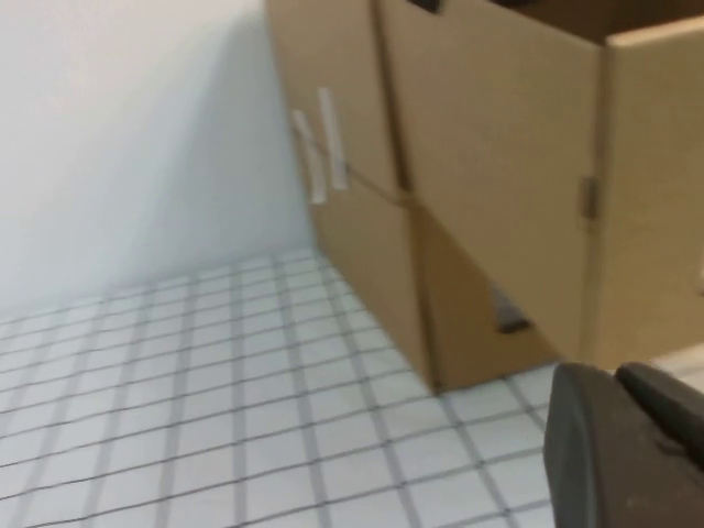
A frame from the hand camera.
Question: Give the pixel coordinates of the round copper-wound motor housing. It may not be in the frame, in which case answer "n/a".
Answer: n/a

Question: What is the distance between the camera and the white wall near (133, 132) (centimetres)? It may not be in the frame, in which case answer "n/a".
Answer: 67.7cm

